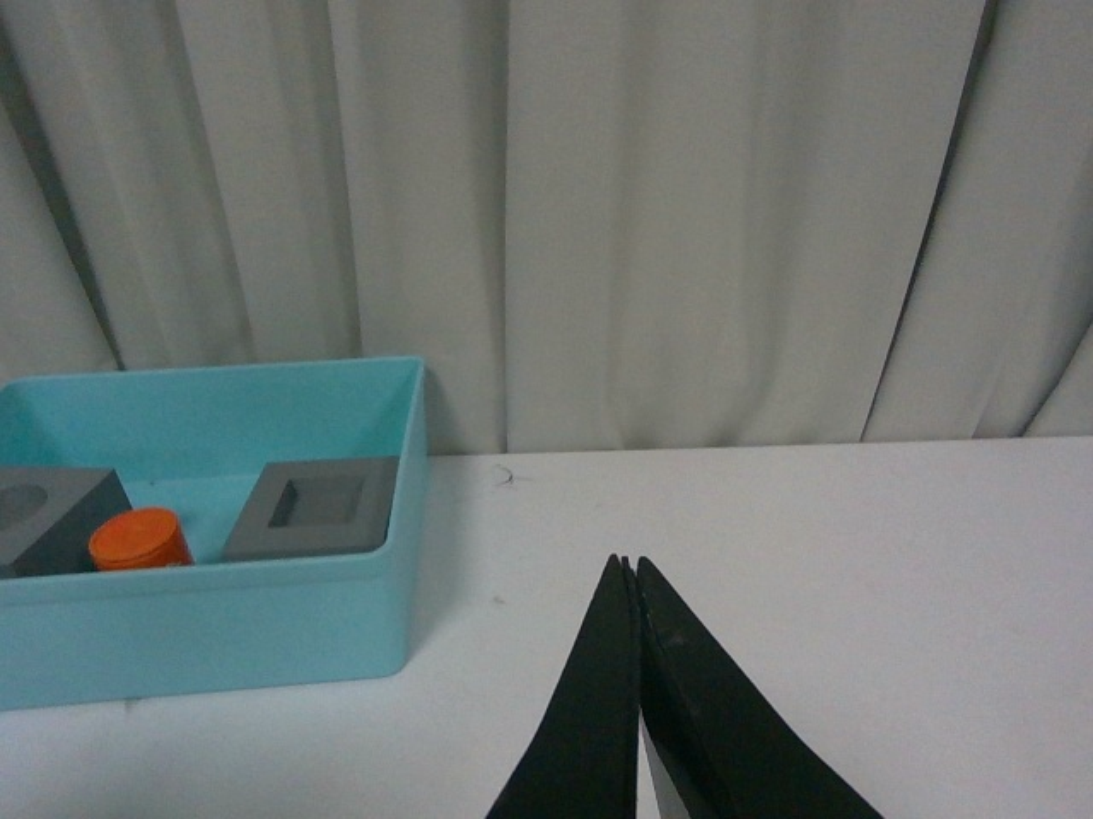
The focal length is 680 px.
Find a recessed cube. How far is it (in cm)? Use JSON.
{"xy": [309, 507], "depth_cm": 43.0}
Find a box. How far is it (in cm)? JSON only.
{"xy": [74, 635], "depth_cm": 35.0}
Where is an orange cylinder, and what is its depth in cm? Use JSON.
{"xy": [142, 538], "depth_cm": 39.0}
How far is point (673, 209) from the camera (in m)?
0.49
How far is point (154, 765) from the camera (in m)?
0.35
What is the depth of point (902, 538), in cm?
50.6
